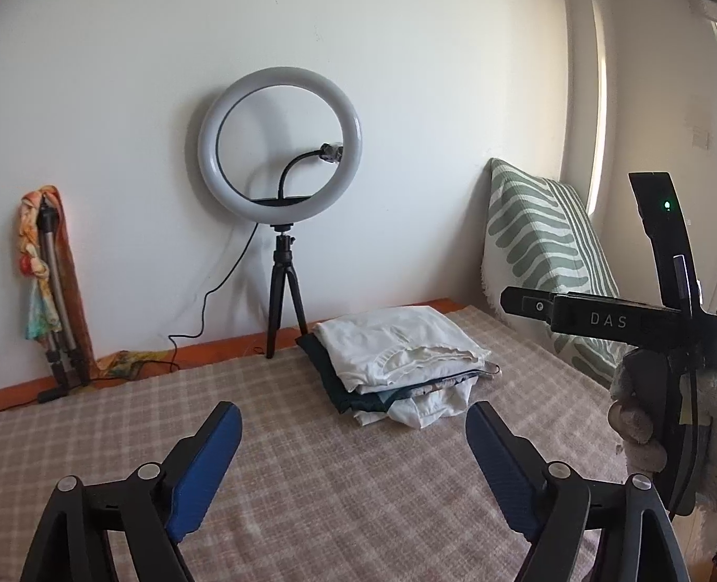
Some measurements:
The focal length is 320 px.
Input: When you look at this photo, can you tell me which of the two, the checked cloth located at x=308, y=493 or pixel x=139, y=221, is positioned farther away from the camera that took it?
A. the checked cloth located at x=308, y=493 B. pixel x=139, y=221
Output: B. pixel x=139, y=221
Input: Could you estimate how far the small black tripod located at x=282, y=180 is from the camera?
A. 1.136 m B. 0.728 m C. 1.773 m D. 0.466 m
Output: D. 0.466 m
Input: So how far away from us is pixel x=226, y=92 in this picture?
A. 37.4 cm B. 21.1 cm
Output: A. 37.4 cm
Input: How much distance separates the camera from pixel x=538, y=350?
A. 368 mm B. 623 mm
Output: B. 623 mm
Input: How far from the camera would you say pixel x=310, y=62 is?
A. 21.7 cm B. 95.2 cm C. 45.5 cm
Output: C. 45.5 cm
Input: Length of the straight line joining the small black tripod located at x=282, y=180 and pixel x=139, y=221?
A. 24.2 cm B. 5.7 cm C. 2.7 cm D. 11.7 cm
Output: A. 24.2 cm
